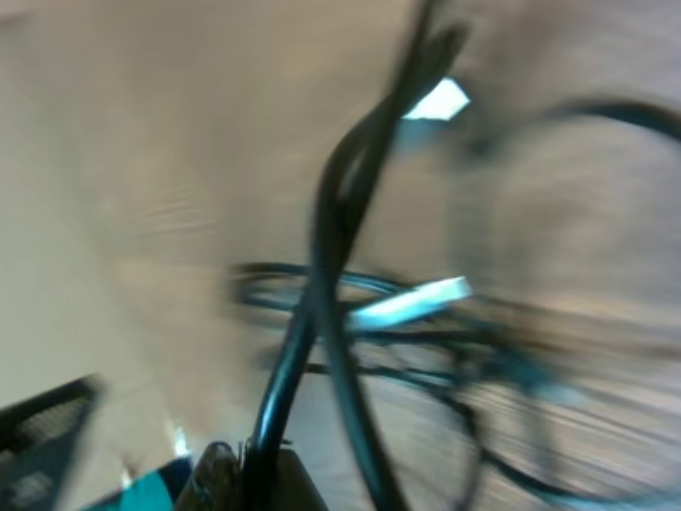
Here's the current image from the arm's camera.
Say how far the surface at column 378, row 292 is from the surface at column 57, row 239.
74.6 centimetres

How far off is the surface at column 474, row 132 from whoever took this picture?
21.1 centimetres

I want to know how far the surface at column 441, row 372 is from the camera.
27.5 centimetres

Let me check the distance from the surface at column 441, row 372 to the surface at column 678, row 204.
13.6 centimetres

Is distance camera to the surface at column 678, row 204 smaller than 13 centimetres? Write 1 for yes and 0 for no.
0

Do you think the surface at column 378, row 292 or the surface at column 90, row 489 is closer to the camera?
The surface at column 378, row 292

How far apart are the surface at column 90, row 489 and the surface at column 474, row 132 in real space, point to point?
94.0 centimetres

